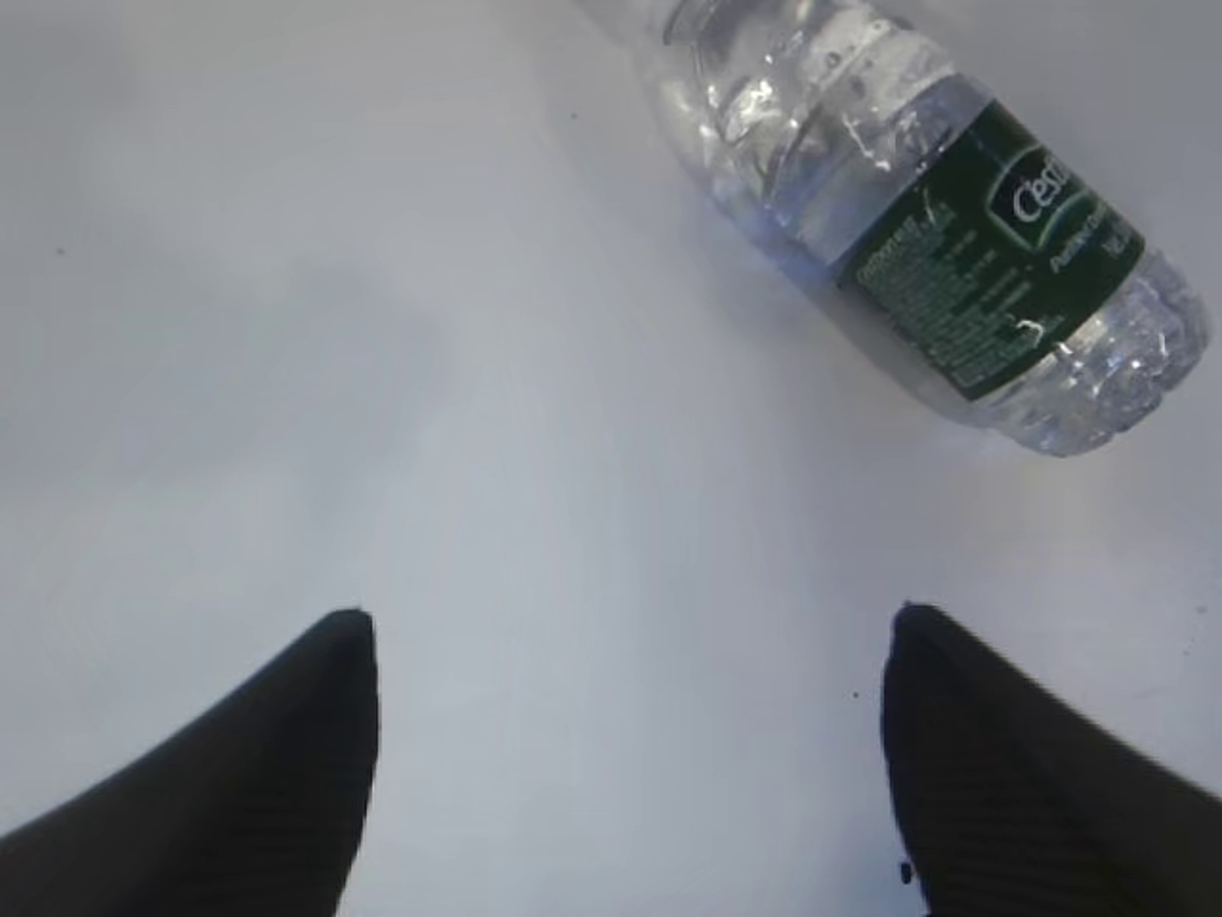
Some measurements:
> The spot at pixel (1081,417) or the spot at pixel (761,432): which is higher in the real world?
The spot at pixel (1081,417).
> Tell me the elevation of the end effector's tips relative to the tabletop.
16.8 cm.
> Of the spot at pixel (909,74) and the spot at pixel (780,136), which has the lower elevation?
The spot at pixel (780,136).
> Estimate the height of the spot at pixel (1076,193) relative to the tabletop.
5.1 cm.
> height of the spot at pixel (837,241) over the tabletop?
3.6 cm.
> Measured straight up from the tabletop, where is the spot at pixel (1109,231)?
5.2 cm.
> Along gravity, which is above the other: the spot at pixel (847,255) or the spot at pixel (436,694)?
The spot at pixel (847,255).
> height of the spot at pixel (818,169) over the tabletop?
3.8 cm.
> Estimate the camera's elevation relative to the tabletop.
28.7 cm.
